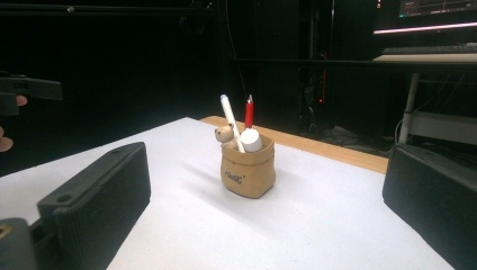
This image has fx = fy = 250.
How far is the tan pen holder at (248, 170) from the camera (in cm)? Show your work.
Actual span ≈ 7.7 cm
Opposite edges: (220, 168), (272, 166)
Apparent span = √((272 - 220)² + (168 - 166)²) = 52 px
Depth = focal length × actual span / apparent span = 250 × 7.7 / 52 = 37.0 cm
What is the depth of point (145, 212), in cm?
34.6
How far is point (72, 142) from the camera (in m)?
1.131
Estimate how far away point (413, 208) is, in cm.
6.6
